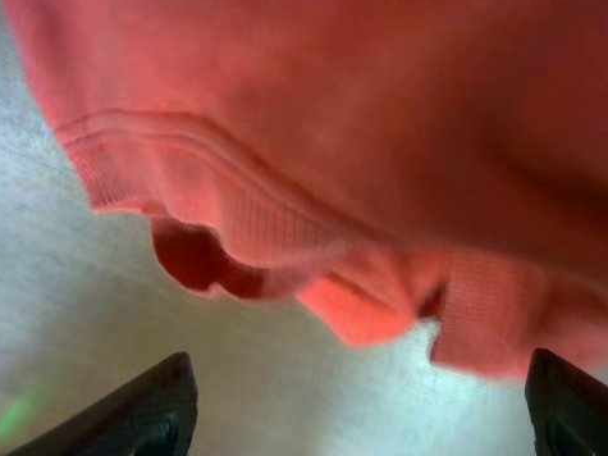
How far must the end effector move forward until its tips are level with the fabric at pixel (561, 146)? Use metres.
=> 0.023 metres.
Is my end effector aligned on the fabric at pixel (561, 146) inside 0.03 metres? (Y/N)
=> N.
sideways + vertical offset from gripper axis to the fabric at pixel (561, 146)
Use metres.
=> Right 0.046 metres and up 0.047 metres.
